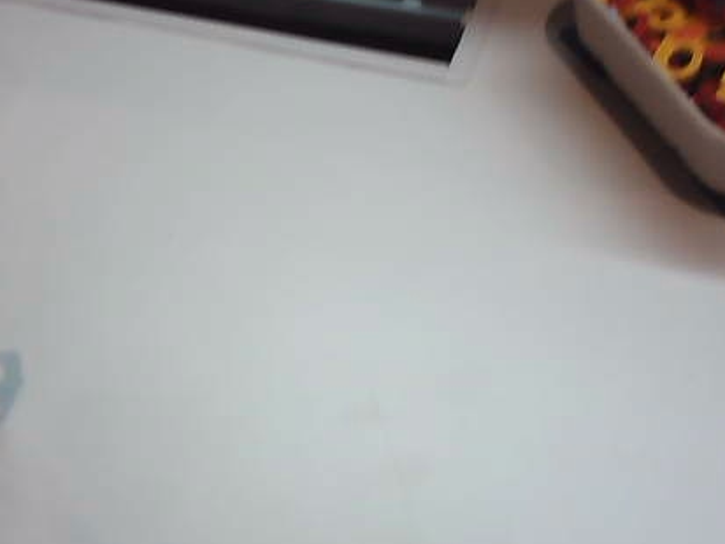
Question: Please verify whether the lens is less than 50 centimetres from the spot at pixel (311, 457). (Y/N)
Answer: Y

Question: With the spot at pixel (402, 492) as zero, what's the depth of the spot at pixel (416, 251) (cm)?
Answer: About 7.3 centimetres.

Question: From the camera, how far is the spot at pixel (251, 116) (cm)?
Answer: That's 45.8 centimetres.

